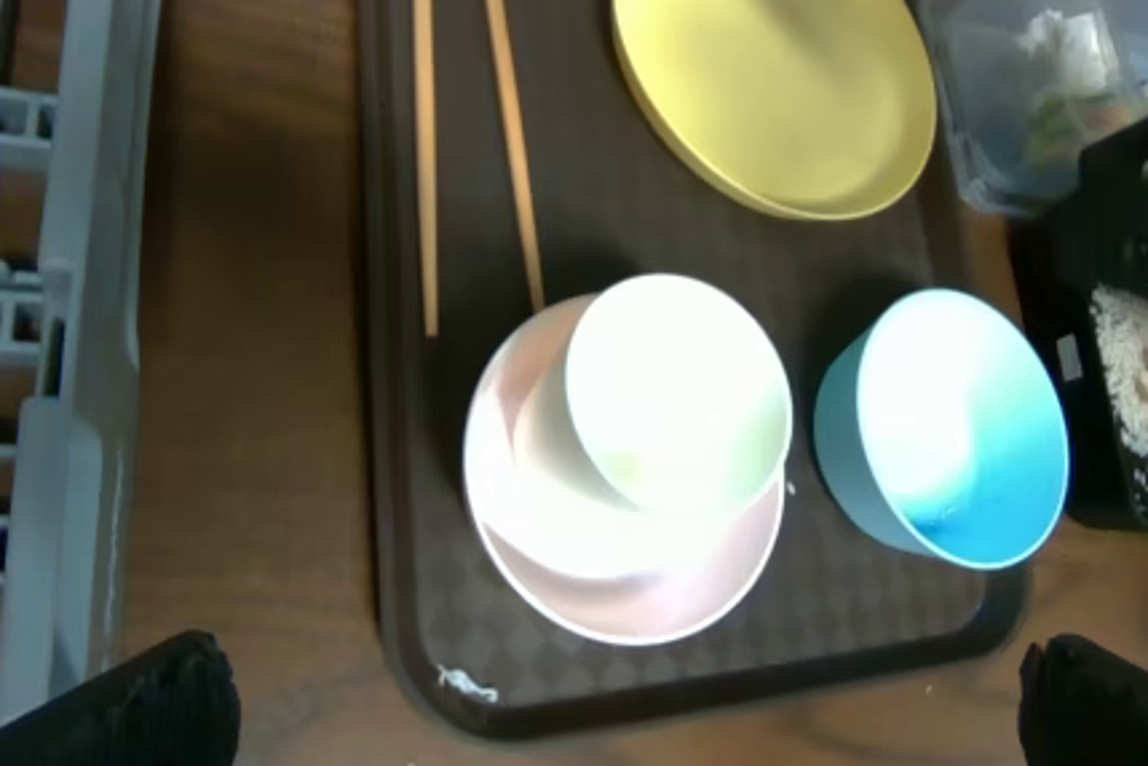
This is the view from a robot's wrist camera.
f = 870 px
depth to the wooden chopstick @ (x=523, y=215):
350 mm
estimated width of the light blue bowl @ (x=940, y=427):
121 mm
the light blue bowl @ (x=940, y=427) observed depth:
412 mm
